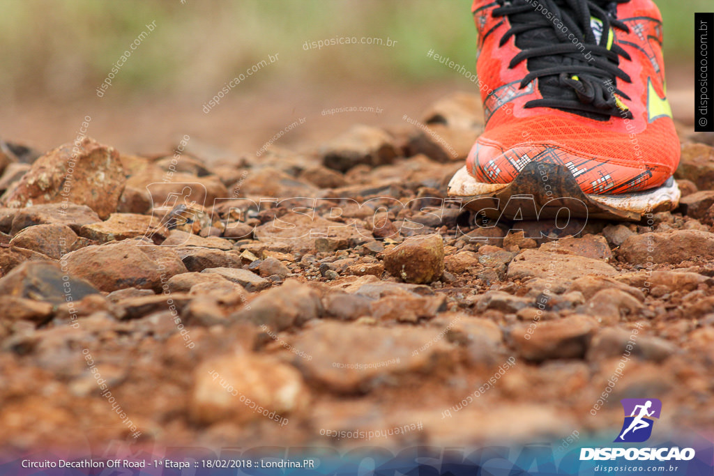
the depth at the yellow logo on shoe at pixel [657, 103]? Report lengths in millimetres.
478mm.

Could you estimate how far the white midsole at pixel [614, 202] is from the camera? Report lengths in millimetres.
422mm.

